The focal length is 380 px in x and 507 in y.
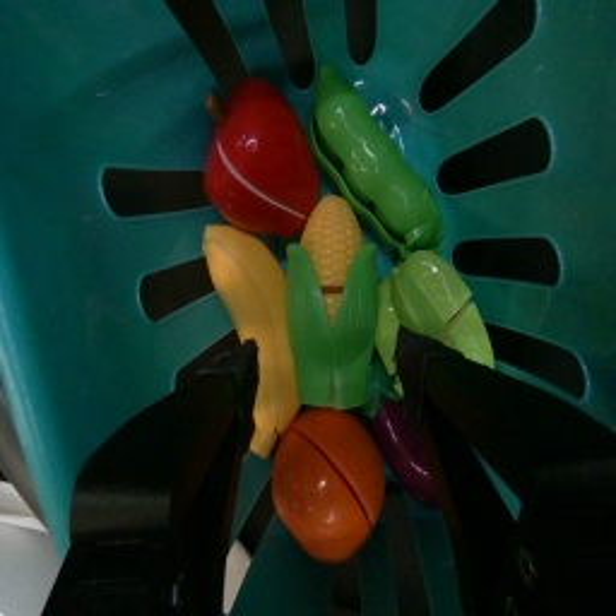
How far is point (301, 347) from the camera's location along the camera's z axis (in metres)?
0.18

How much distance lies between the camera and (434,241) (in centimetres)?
19.3

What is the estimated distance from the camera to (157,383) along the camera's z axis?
15.4cm

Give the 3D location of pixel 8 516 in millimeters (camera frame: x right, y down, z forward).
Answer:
(-176, 91, 218)

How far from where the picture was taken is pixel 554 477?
0.232 feet

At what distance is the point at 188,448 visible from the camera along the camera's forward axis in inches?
3.11

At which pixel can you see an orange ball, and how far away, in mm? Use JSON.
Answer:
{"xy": [326, 482], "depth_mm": 176}

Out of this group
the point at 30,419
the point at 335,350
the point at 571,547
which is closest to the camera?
the point at 571,547

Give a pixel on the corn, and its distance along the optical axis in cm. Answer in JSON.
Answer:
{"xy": [330, 301], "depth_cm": 17.2}

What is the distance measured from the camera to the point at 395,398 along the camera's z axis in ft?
0.64

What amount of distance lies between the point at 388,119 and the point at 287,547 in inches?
6.97

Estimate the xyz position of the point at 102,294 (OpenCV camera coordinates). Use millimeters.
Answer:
(-73, -3, 132)

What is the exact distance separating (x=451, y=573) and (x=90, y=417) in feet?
0.55

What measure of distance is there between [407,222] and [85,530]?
0.16 m

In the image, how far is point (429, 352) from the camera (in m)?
0.12

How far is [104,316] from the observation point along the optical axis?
0.13 metres

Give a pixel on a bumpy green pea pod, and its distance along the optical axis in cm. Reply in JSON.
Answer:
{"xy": [378, 157], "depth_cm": 18.4}

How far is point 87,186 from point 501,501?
0.497ft

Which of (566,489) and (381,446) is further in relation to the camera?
(381,446)
